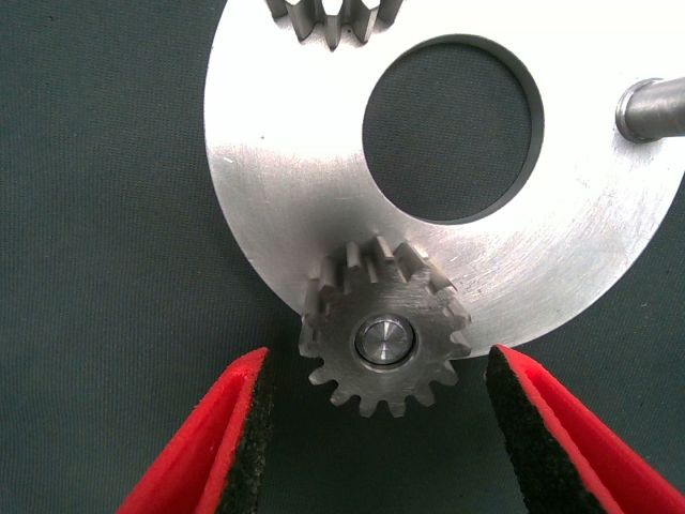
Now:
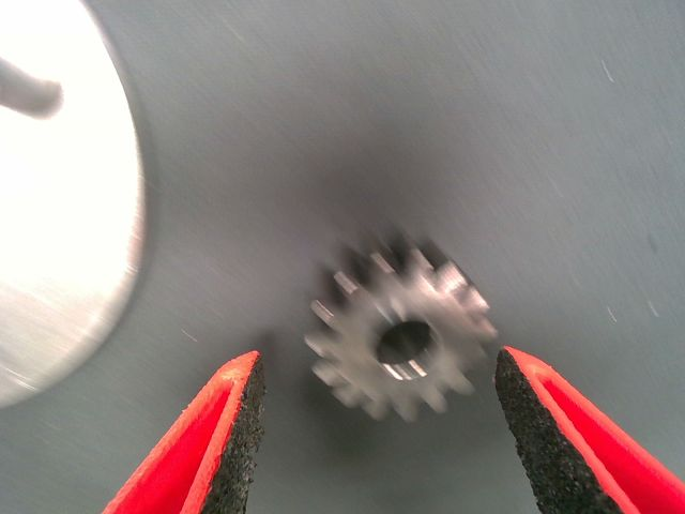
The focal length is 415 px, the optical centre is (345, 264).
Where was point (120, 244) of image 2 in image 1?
[636, 245]
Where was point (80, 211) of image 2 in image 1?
[623, 214]
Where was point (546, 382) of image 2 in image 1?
on the gripper
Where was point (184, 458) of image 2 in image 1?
on the gripper
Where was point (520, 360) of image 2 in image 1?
on the gripper
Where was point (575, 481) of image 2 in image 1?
on the gripper
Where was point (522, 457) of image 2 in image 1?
on the gripper
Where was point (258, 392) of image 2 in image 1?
on the gripper
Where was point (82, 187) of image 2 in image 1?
[635, 197]
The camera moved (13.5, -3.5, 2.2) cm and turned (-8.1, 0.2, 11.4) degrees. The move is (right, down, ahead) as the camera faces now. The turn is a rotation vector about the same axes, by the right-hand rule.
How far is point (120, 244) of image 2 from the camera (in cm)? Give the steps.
Same point in image 1: (636, 245)
Lens distortion: small
Corrected for the turn = (636, 245) rotated by (8.1, -0.2, -11.4) degrees = (626, 127)
Disparity in x = 626 - 120 = 506 px
Pixels from centre = 626 - 345 = 281 px
Depth = (focal length * move right - pixels from centre * move ahead) / disparity = (415 * 13.5 - 281 * 2.2) / 506 = (5602.5 - 618.2) / 506 = 4984.3 / 506 = 9.9 cm
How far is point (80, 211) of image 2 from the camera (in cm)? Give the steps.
Same point in image 1: (623, 214)
Lens distortion: small
Corrected for the turn = (623, 214) rotated by (8.1, -0.2, -11.4) degrees = (609, 97)
Disparity in x = 609 - 80 = 529 px
Pixels from centre = 609 - 345 = 264 px
Depth = (focal length * move right - pixels from centre * move ahead) / disparity = (415 * 13.5 - 264 * 2.2) / 529 = (5602.5 - 580.8) / 529 = 5021.7 / 529 = 9.5 cm
